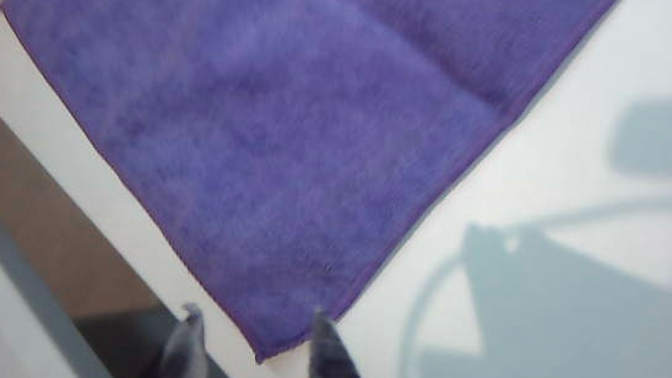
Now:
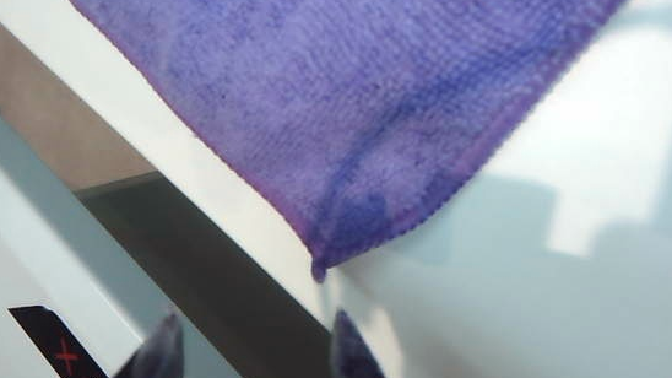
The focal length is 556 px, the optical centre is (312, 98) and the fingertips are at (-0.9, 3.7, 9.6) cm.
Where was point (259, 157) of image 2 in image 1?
[230, 288]
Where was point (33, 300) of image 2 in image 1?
out of view
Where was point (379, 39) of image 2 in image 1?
[306, 225]
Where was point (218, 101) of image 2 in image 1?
[211, 250]
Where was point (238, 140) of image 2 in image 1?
[219, 276]
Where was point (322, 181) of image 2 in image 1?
[267, 305]
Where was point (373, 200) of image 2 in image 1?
[295, 319]
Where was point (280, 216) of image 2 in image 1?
[236, 328]
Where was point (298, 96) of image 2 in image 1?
[261, 251]
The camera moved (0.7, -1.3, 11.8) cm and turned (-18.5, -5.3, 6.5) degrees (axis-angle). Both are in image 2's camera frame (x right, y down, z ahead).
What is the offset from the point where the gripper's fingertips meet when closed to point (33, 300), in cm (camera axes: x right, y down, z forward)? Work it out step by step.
Match in image 1: out of view, so can't triangulate
Estimated depth ≈ 24.3 cm
Right of the camera ≈ -12.1 cm
Down from the camera ≈ 8.7 cm
Offset = (right, down, depth) - fingertips = (-12.1, 8.7, 24.3) - (-0.9, 3.7, 9.6) = (-11.2, 5.0, 14.7) cm
Would closing now pinch that exact spot? no
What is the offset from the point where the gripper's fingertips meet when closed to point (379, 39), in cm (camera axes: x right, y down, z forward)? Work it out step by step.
Match in image 1: (306, 225)
Lens distortion: small, but the parallax is too slight for a reliable depth
Estimated depth ≈ 11.9 cm
Right of the camera = (x - centre x) * depth / focal length = (379 - 312) * 11.9 / 556 = 1.4 cm
Down from the camera = (y - centre y) * depth / focal length = (39 - 98) * 11.9 / 556 = -1.3 cm
Offset = (right, down, depth) - fingertips = (1.4, -1.3, 11.9) - (-0.9, 3.7, 9.6) = (2.3, -5.0, 2.3) cm
Would closing now pinch that exact spot? no
